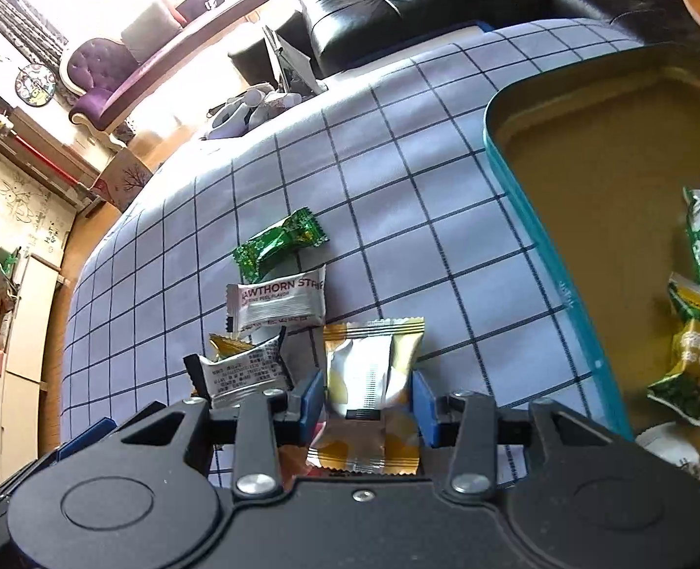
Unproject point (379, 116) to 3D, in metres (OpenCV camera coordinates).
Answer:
(0.020, -0.121, 0.243)

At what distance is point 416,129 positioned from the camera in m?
0.23

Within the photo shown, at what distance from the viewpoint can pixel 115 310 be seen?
0.29 m

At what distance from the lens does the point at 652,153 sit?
0.508ft

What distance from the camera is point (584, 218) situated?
16.5 cm

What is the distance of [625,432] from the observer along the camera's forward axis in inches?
4.10

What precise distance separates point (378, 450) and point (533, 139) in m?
0.19

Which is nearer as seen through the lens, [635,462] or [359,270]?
[635,462]

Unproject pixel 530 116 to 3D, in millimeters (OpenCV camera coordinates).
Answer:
(109, -104, 188)

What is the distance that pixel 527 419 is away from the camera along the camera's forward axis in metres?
0.08

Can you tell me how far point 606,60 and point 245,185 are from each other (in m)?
0.27

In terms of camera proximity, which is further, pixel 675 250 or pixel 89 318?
pixel 89 318

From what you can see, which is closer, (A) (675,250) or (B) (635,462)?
(B) (635,462)

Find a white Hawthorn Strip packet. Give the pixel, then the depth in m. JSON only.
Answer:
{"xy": [278, 300], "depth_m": 0.204}

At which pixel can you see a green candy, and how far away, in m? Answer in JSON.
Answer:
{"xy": [278, 244], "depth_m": 0.217}

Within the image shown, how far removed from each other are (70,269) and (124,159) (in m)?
1.82

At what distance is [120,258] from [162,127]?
2521 mm

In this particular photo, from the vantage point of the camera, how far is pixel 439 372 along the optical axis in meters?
0.17

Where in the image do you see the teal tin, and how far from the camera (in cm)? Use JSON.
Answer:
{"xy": [533, 227], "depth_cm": 15.4}

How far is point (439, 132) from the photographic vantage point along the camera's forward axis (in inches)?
8.69
